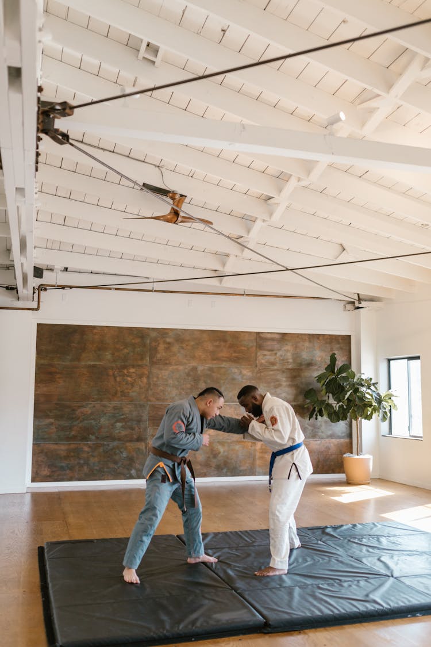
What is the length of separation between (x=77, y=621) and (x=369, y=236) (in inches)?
219

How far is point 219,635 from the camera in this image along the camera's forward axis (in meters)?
3.42

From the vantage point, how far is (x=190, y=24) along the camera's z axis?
3990mm

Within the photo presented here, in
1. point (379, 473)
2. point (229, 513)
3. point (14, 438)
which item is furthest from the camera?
point (379, 473)

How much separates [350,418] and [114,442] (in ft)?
13.8

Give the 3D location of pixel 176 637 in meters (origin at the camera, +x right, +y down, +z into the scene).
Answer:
(-0.23, 1.85, 3.34)

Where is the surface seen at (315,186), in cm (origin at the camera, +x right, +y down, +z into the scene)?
(108, -147, 607)

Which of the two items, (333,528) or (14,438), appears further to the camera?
(14,438)

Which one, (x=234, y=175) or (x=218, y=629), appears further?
(x=234, y=175)

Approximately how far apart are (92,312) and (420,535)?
570 cm

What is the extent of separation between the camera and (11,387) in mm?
8438

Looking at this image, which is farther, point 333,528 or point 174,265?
point 174,265

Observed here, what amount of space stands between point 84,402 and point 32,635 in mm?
5537

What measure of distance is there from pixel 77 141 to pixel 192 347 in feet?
15.3

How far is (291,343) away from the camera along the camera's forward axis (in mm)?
9914

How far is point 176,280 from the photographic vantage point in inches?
347

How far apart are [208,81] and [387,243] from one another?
3.83 m

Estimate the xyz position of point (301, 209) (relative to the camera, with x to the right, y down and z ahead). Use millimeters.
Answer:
(1041, -1369, 6809)

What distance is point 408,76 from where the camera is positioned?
4027 mm

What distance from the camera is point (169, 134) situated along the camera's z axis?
3504 millimetres

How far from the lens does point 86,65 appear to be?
450 centimetres

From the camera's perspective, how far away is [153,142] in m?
5.18

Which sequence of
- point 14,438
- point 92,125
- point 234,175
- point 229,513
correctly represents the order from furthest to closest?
1. point 14,438
2. point 229,513
3. point 234,175
4. point 92,125
